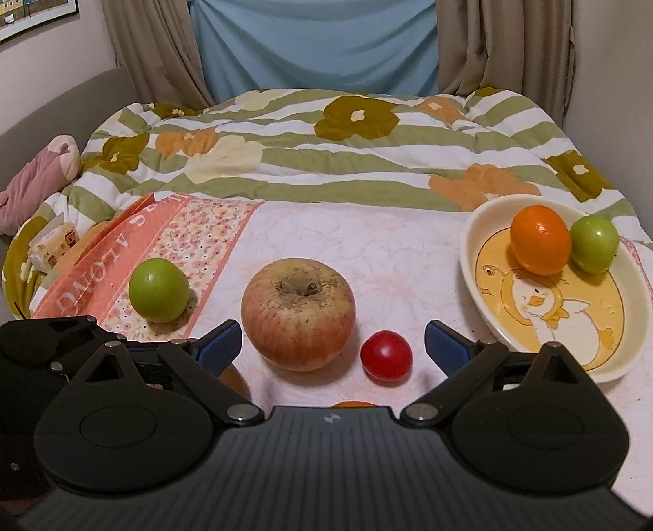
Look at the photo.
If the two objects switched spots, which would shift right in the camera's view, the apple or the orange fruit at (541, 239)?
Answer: the apple
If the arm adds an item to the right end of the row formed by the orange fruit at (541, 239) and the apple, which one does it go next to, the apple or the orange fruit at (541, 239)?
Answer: the orange fruit
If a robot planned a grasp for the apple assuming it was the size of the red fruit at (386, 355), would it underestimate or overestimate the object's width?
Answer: underestimate
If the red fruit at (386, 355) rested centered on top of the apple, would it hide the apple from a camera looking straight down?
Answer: no
